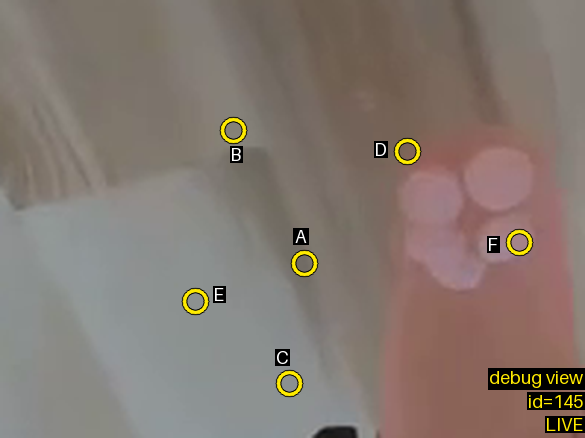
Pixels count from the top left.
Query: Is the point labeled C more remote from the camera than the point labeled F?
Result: Yes.
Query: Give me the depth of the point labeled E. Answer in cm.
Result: About 16.5cm.
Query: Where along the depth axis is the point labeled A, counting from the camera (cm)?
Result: About 15.8cm.
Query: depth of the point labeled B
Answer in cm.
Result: About 14.8cm.
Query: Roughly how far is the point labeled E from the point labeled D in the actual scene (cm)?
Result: About 4.6cm.
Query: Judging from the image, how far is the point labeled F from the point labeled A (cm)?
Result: About 5.9cm.
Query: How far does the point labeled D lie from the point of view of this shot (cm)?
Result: About 14.6cm.
